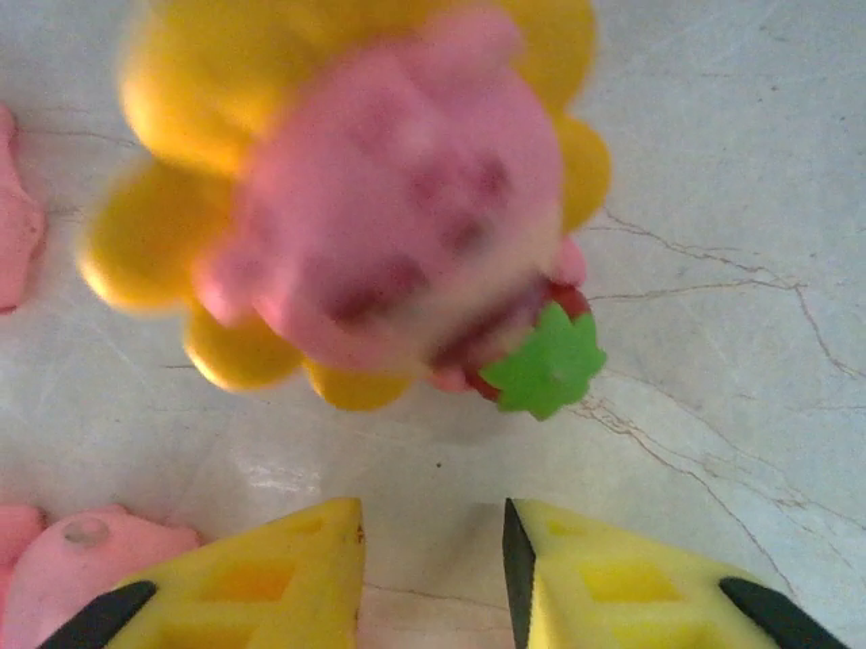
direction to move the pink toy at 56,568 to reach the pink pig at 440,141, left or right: right
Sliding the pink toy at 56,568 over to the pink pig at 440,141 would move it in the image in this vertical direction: up.
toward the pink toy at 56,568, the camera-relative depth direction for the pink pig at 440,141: farther
